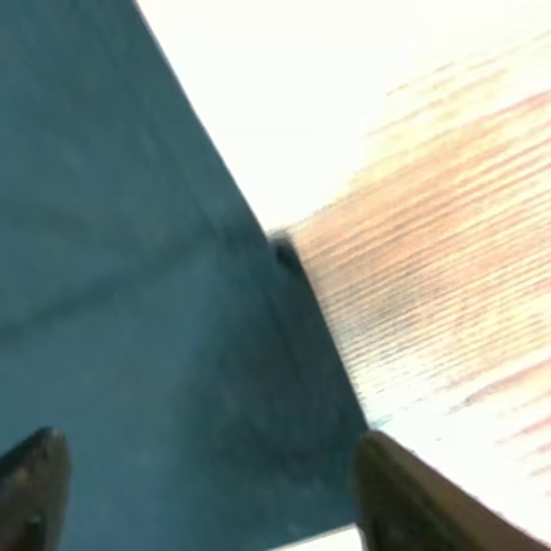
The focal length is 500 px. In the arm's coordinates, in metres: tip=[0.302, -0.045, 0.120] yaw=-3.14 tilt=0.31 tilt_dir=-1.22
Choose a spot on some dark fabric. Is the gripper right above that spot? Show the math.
Dark fabric: pixel (6, 274)
Going straight down, the gripper lands at: (240, 315)
Gap right in the image ≈ -0.106 m
Gap up in the image ≈ 0.015 m
Image right, in the arm's axes = (cos(yaw), sin(yaw)) = (cos(-3.14), sin(-3.14)) = (-1.000, -0.002)
Image up, in the arm's axes = (-sin(yaw), cos(yaw)) = (0.002, -1.000)
Move = gap right × image right + gap up × image up = -0.106 × (-1.000, -0.002) + 0.015 × (0.002, -1.000) = (0.106, -0.015) m
New position = tip + move = (0.302, -0.045) + (0.106, -0.015) = (0.408, -0.060) m
Length of the move = √(0.106² + (-0.015)²) = 0.107 m
Lined up (within 0.02 m)? 0.107 ≥ 0.02, so no
